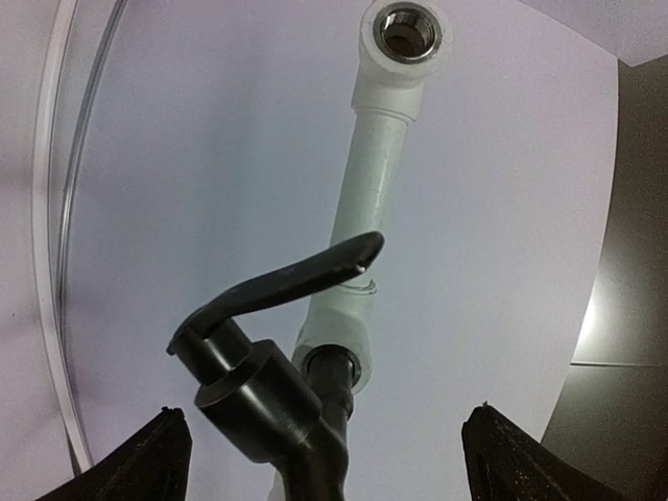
(1) In terms of horizontal position, is the gripper to the right of the black faucet at (284, 416)?
Solution: yes
(2) which way does the white tee fitting at (404, 36) move in the image to get to the black faucet at (284, 416), up or down?
Solution: down
(3) OK, so which way does the white tee fitting at (404, 36) need to be slid to line up with the gripper, left or right in this view?
Solution: left
(4) What is the depth of the white tee fitting at (404, 36) relative to the black faucet at (284, 416), as seen from the camera: closer or farther?
Solution: farther
